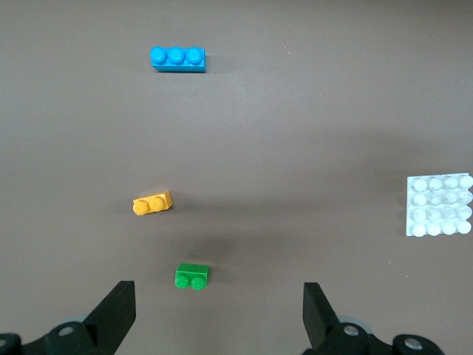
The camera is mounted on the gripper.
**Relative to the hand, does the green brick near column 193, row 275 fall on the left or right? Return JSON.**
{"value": "left"}

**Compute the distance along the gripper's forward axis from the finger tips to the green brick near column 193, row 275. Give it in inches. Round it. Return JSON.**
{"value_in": 15}

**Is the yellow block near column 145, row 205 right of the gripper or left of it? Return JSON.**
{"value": "left"}

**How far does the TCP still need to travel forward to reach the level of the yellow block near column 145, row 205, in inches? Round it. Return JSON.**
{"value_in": 15}

